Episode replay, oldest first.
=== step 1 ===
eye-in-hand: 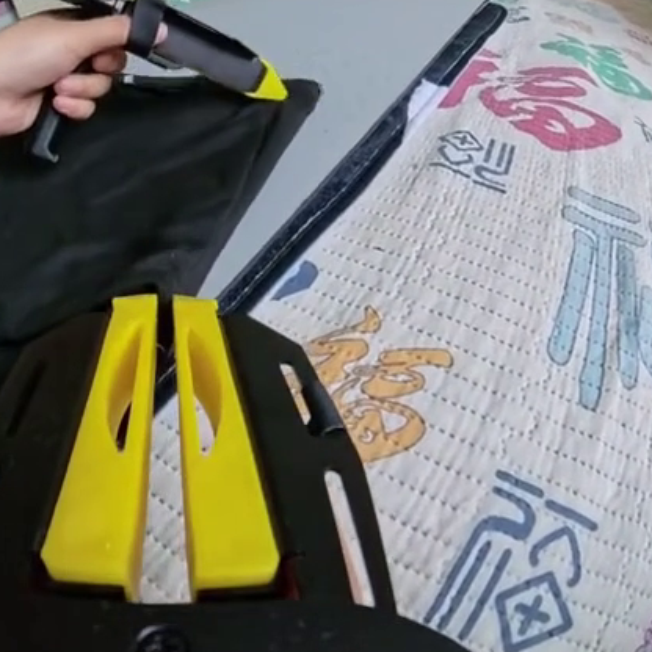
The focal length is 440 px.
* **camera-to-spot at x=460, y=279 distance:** 10.6 in
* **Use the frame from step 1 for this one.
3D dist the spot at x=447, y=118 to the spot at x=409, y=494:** 12.8 in
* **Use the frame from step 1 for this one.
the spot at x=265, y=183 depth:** 11.9 in
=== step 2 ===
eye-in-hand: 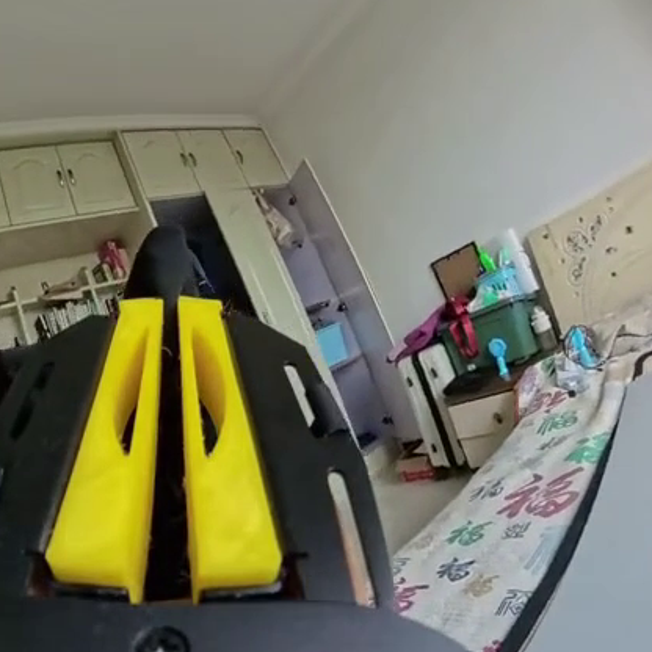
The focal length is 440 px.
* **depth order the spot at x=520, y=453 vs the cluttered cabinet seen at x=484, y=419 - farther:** the cluttered cabinet seen at x=484, y=419
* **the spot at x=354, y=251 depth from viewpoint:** 141.9 in
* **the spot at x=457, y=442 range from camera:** 111.5 in
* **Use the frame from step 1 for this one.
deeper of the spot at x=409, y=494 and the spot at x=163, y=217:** the spot at x=163, y=217
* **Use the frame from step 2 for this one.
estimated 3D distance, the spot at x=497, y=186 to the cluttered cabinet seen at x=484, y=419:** 56.2 in
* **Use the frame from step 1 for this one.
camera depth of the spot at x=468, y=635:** 6.3 in
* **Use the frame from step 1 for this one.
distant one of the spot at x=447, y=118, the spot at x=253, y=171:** the spot at x=447, y=118
